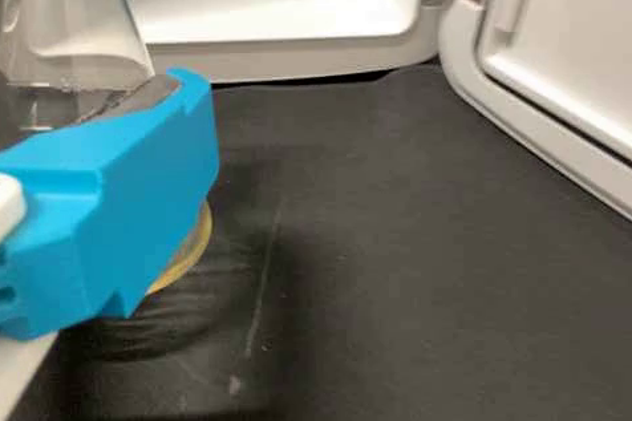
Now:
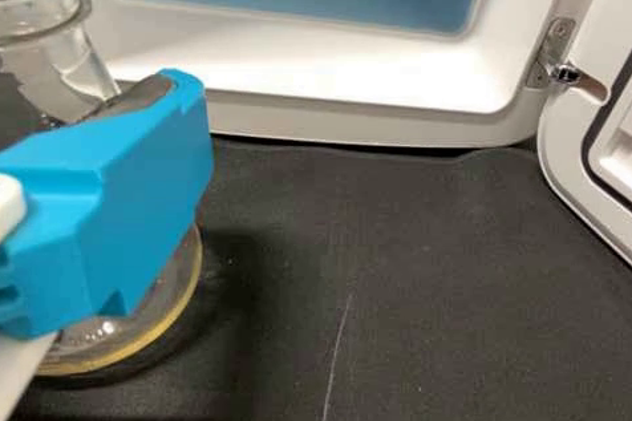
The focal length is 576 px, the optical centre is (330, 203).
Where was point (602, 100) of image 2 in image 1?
[480, 5]
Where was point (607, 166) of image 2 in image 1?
[495, 64]
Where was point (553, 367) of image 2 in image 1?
[451, 229]
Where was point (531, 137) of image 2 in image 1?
[441, 52]
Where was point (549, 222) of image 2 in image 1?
[456, 121]
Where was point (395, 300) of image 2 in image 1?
[320, 197]
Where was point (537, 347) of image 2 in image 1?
[439, 216]
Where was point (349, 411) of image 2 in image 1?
[281, 279]
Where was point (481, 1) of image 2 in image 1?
out of view
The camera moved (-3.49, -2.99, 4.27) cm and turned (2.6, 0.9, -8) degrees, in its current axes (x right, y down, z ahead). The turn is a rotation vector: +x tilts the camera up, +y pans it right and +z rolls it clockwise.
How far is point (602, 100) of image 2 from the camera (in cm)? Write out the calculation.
Same point in image 1: (480, 5)
Lens distortion: small
Without the rotation = (480, 5) rotated by (-2.6, -0.9, 8) degrees = (492, 56)
Shift in x = 492 − 602 = -110 px
Pixels from centre = 492 − 330 = 162 px
Depth = (focal length × move right − pixels from centre × move ahead) ÷ shift = (576 × (-3.49) − 162 × 4.27) ÷ (-110) = (-2010.24 − 691.74) ÷ (-110) = -2701.98 ÷ (-110) = 24.6 cm
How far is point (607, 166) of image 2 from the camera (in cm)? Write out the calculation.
Same point in image 1: (495, 64)
Lens distortion: small
Without the rotation = (495, 64) rotated by (-2.6, -0.9, 8) degrees = (500, 115)
Shift in x = 500 − 607 = -107 px
Pixels from centre = 500 − 330 = 170 px
Depth = (focal length × move right − pixels from centre × move ahead) ÷ shift = (576 × (-3.49) − 170 × 4.27) ÷ (-107) = (-2010.24 − 725.9) ÷ (-107) = -2736.14 ÷ (-107) = 25.6 cm
